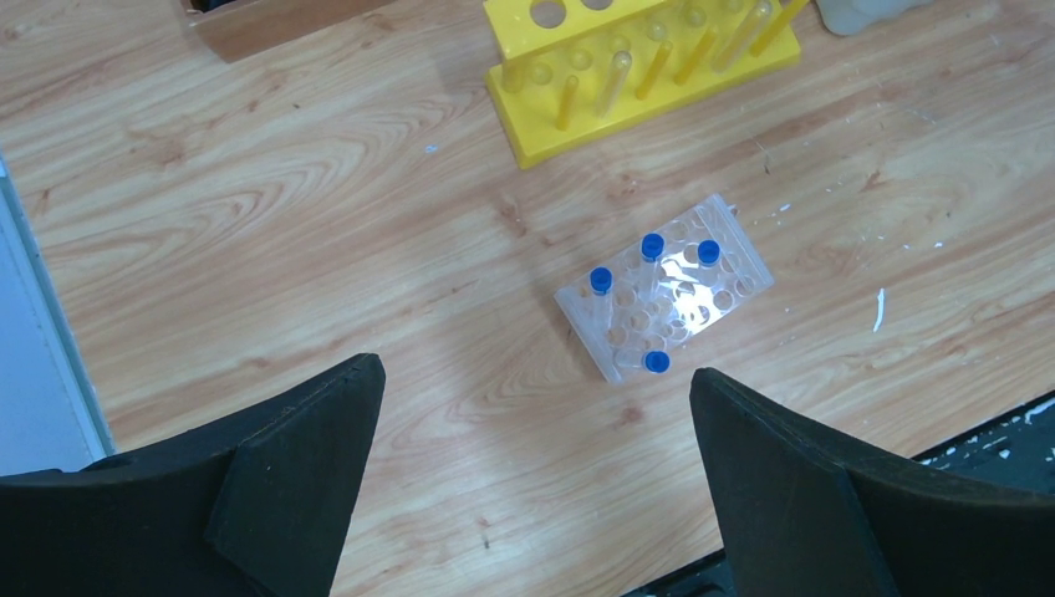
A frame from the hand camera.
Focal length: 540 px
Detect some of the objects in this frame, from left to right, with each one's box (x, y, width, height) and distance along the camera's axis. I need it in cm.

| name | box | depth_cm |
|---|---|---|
| light blue board | [0, 157, 114, 318] | 36.8 |
| yellow test tube rack | [484, 0, 323, 169] | 39.7 |
| yellow peg | [501, 63, 23, 30] | 37.1 |
| translucent plastic container | [555, 194, 219, 190] | 37.5 |
| yellow peg | [556, 75, 24, 56] | 32.7 |
| clear test tube | [590, 266, 23, 67] | 31.7 |
| yellow peg | [597, 51, 35, 66] | 32.2 |
| clear test tube | [615, 349, 56, 25] | 31.7 |
| clear test tube | [638, 233, 26, 69] | 32.0 |
| yellow peg | [674, 27, 44, 58] | 34.7 |
| clear test tube | [687, 239, 35, 47] | 32.7 |

